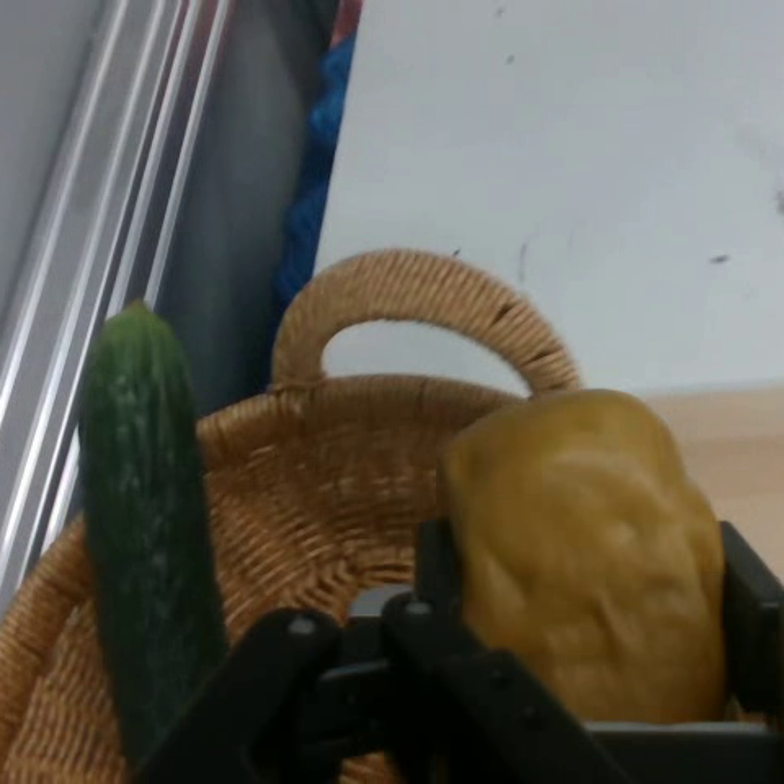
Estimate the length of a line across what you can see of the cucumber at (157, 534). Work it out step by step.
Physical size ≈ 3.4 cm
Edges: (86, 543), (208, 528)
Apparent size = sqrt((208 - 86)^2 + (543 - 528)^2) = 123 px
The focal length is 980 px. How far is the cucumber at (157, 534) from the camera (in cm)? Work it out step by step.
Distance = focal length * physical size / apparent size = 980 * 3.4 / 123 = 27.1 cm
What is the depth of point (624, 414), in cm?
16.8
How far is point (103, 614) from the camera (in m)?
0.28
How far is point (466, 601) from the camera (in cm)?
15.4
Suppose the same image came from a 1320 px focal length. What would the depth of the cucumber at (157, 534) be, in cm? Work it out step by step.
Distance = focal length * physical size / apparent size = 1320 * 3.4 / 123 = 36.5 cm
